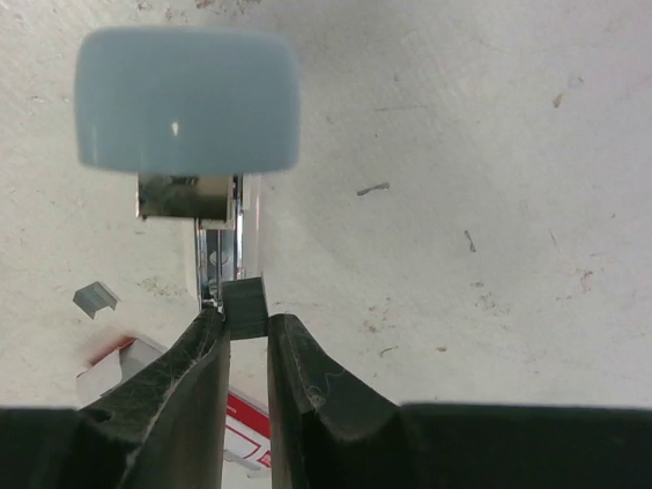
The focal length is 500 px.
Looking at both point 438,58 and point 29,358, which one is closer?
point 438,58

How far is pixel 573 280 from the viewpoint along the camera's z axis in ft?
0.804

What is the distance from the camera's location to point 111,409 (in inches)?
2.64

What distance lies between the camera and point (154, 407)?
0.070 meters

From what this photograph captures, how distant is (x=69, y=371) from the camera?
247 mm

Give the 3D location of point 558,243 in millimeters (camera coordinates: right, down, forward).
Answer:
(99, 0, 230)

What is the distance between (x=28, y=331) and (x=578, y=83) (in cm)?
25.1

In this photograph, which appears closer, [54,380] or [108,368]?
[108,368]

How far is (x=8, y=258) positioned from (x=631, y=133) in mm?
249

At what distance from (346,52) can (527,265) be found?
0.130m

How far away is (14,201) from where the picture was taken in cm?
18.1

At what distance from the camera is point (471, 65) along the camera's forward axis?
0.570ft

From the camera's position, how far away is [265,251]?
0.212 metres

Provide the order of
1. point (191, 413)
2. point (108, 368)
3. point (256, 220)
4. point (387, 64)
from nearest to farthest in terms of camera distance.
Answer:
point (191, 413) → point (387, 64) → point (256, 220) → point (108, 368)

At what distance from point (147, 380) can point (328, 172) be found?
0.125m

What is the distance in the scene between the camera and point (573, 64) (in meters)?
0.179

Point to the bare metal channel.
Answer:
[217,252]

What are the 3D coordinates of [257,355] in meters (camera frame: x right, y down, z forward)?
(-0.036, 0.057, 0.254)
